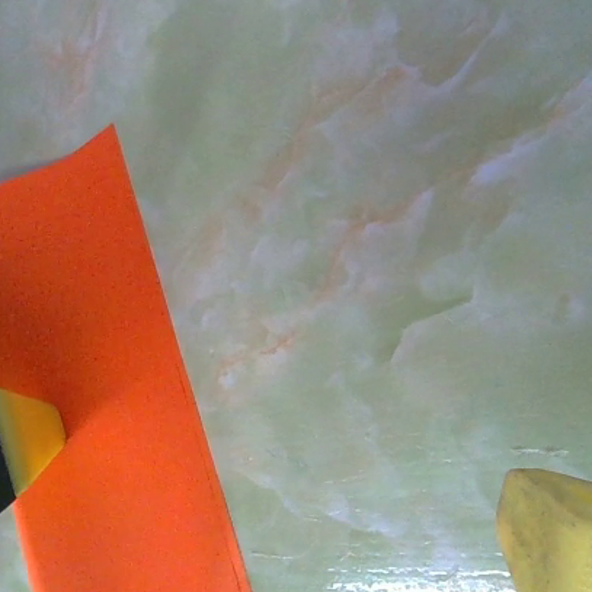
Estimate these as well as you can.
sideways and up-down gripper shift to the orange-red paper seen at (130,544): 3.9 cm to the left; 10.7 cm down
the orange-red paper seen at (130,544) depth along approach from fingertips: 8.3 cm
